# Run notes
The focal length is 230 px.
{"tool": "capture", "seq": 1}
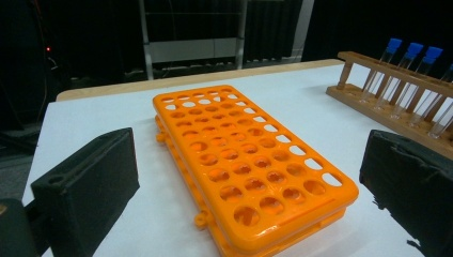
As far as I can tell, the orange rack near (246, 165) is 21.5 cm from the camera.
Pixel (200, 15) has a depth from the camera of 196.5 cm.
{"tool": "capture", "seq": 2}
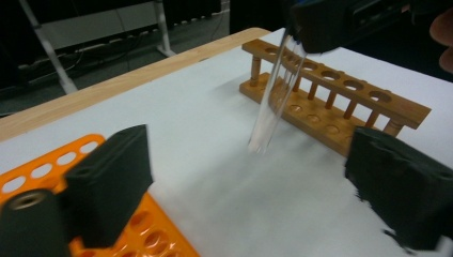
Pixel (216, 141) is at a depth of 31.7 cm.
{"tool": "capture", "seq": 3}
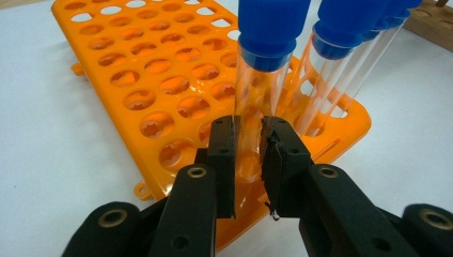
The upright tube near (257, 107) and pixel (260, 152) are 2.2 cm apart.
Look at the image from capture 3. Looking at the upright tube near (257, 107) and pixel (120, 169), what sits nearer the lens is the upright tube near (257, 107).
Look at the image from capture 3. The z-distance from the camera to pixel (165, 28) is 18.5 cm.
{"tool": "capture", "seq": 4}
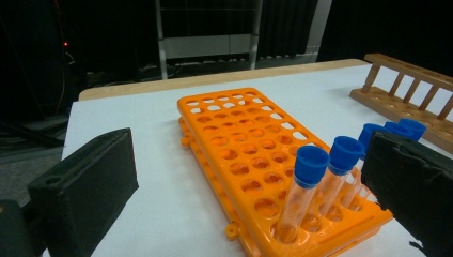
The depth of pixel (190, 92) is 44.1 cm.
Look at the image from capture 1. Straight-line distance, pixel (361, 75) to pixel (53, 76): 147.5 cm.
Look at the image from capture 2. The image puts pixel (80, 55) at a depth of 184.1 cm.
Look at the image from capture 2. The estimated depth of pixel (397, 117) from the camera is 23.0 cm.
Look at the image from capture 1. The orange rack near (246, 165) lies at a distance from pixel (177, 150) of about 7.2 cm.
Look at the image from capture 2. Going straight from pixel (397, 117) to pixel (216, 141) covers 20.7 cm.
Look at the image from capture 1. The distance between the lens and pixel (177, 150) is 23.6 cm.
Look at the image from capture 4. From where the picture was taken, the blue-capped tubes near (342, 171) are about 13.2 cm away.
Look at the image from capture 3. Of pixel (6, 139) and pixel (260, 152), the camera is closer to pixel (260, 152).
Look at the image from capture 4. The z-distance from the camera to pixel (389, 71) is 60.7 cm.
